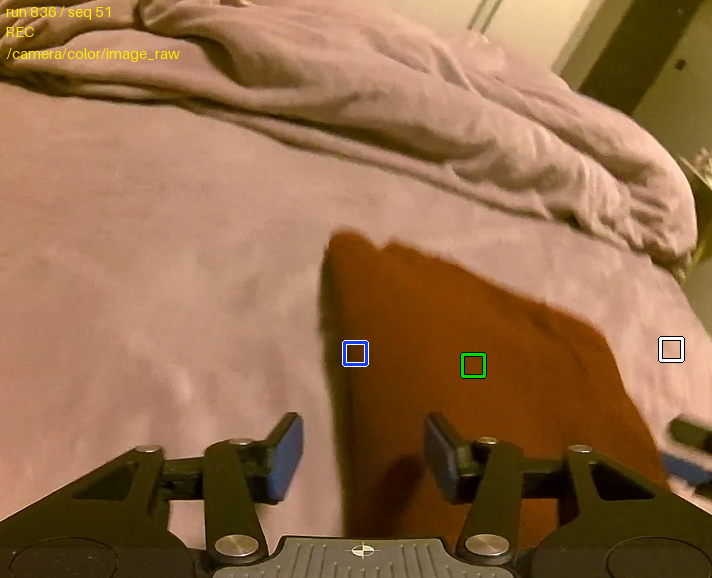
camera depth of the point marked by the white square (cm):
47
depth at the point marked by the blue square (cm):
24
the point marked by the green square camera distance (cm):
23
